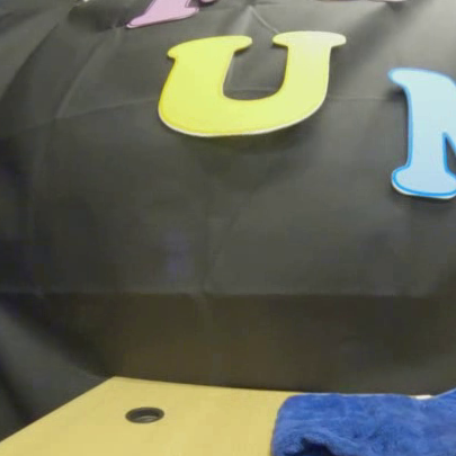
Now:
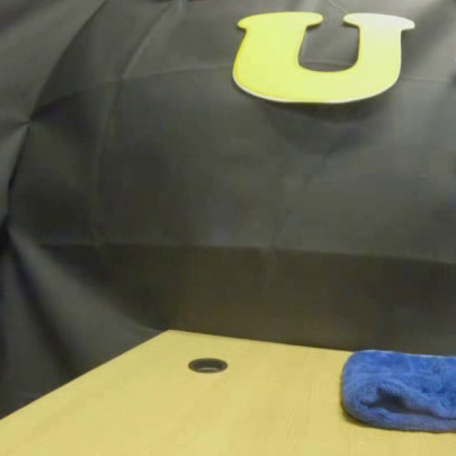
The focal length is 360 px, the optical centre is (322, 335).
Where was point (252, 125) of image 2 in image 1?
[177, 163]
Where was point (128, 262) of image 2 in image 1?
[68, 310]
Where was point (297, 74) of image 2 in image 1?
[222, 105]
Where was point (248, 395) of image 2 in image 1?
[181, 445]
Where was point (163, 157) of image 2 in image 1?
[93, 202]
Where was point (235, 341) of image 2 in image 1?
[175, 388]
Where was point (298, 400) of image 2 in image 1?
[228, 449]
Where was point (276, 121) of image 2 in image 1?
[201, 156]
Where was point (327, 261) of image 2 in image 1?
[258, 301]
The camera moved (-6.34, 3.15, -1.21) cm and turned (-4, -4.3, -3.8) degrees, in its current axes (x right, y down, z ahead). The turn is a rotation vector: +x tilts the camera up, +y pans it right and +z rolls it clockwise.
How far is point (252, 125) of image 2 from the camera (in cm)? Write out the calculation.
In image 1: (177, 163)
Lens distortion: too large to triangulate
Estimated depth ~ 51.6 cm
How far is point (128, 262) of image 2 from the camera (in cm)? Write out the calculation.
In image 1: (68, 310)
Lens distortion: too large to triangulate
Estimated depth ~ 58.7 cm
